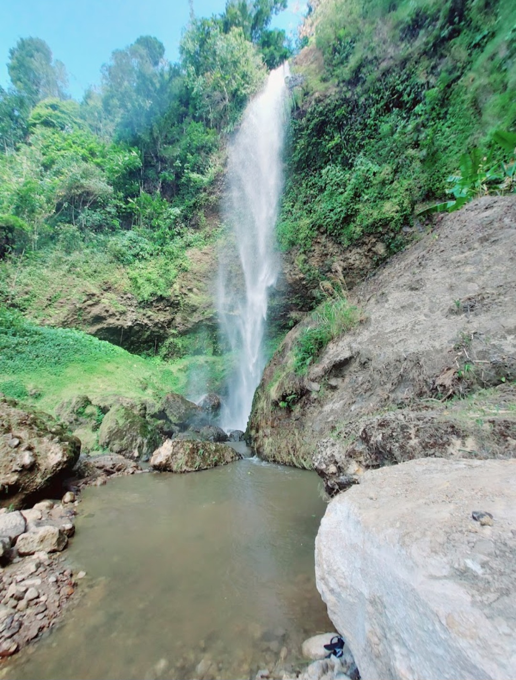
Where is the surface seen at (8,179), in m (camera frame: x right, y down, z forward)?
(-11.66, -7.47, 14.84)

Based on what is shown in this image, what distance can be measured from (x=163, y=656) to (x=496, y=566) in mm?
2079

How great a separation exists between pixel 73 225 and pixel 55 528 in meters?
14.7

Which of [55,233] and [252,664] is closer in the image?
[252,664]

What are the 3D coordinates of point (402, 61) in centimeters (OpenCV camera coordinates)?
(473, -914, 1044)

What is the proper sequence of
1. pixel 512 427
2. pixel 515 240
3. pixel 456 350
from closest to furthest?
1. pixel 512 427
2. pixel 456 350
3. pixel 515 240

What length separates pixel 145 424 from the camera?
739 centimetres

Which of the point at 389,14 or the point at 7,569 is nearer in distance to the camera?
the point at 7,569

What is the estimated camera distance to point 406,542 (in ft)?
4.20

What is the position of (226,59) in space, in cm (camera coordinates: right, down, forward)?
(-165, -1461, 1655)

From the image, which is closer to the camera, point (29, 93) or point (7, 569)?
point (7, 569)

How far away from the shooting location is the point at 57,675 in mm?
1897

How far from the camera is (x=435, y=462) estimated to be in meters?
2.27

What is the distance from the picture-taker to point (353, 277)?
32.7ft

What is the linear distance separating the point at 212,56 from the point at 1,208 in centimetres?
1327

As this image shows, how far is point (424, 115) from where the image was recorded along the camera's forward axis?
9438 millimetres

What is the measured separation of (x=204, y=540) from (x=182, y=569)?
56cm

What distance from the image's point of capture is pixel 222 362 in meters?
12.7

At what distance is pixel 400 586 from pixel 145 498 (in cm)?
437

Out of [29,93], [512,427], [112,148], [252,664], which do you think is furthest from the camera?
[29,93]

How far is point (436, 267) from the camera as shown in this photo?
6.58 meters

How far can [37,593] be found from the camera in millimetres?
2551

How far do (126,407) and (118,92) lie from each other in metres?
24.3
